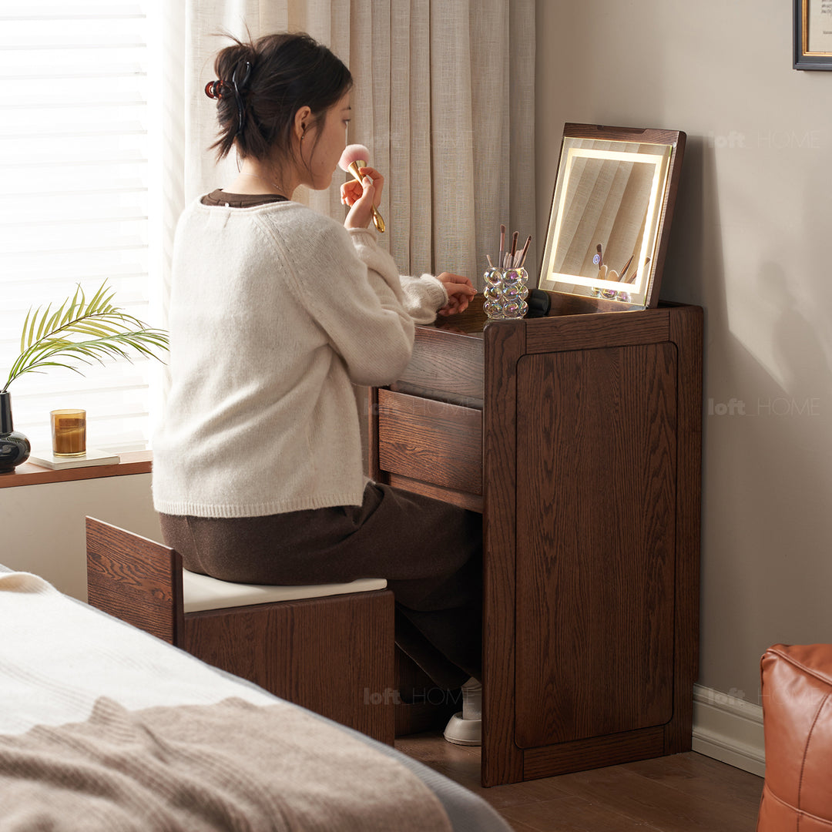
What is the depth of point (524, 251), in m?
4.576
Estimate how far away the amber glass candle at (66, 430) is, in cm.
460.9
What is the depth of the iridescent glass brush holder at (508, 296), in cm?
450.7
